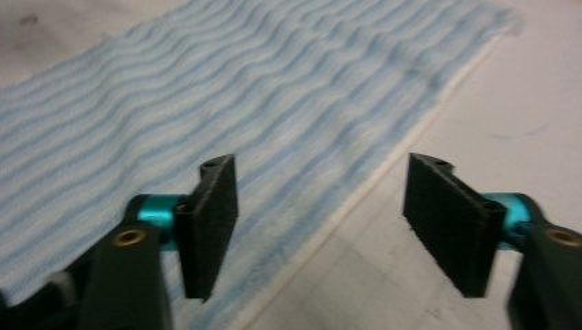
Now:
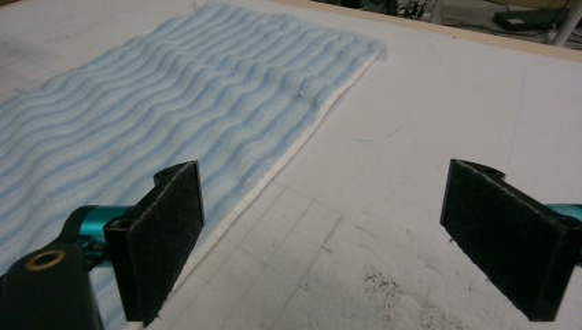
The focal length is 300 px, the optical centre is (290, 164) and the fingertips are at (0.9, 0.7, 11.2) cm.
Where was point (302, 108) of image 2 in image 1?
[418, 87]
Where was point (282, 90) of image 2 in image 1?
[392, 62]
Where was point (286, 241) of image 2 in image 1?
[408, 250]
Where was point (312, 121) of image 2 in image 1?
[432, 105]
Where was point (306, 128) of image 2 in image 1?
[426, 113]
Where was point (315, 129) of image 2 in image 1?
[436, 115]
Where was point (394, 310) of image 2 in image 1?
out of view
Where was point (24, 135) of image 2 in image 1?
[113, 86]
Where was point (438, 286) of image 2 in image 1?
out of view
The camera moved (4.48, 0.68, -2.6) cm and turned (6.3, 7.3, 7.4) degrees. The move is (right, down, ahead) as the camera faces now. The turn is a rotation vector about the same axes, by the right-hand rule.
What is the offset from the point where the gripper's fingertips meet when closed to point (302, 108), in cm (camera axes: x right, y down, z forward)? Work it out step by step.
Same point in image 1: (418, 87)
Lens distortion: small
With the camera's turn undone = (418, 87) rotated by (-6.3, -7.3, -7.4) degrees = (365, 111)
Parallax in x = 365 − 302 = 63 px
Pixels from centre = 365 − 290 = 75 px
Depth = (focal length × move right − pixels from centre × move ahead) / parallax = (300 × 4.48 − 75 × (-2.6)) / 63 = (1344 − (-195)) / 63 = 1539 / 63 = 24.4 cm
Right of the camera = (x − centre x) × depth / focal length = (302 − 290) × 24.4 / 300 = 1.0 cm
Down from the camera = (y − centre y) × depth / focal length = (108 − 164) × 24.4 / 300 = -4.6 cm
From the fingertips = (right, down, depth) − fingertips = (1.0, -4.6, 24.4) − (0.9, 0.7, 11.2) = (0.1, -5.3, 13.2) cm
Between the fingers? no
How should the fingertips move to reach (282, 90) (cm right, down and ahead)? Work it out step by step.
Same point in image 1: (392, 62)
Lens distortion: small
With the camera's turn undone = (392, 62) rotated by (-6.3, -7.3, -7.4) degrees = (338, 91)
Parallax in x = 338 − 282 = 56 px
Pixels from centre = 338 − 290 = 48 px
Depth = (focal length × move right − pixels from centre × move ahead) / parallax = (300 × 4.48 − 48 × (-2.6)) / 56 = (1344 − (-124.8)) / 56 = 1468.8 / 56 = 26.2 cm
Right of the camera = (x − centre x) × depth / focal length = (282 − 290) × 26.2 / 300 = -0.7 cm
Down from the camera = (y − centre y) × depth / focal length = (90 − 164) × 26.2 / 300 = -6.5 cm
From the fingertips = (right, down, depth) − fingertips = (-0.7, -6.5, 26.2) − (0.9, 0.7, 11.2) = (-1.6, -7.2, 15.0) cm
Between the fingers? no
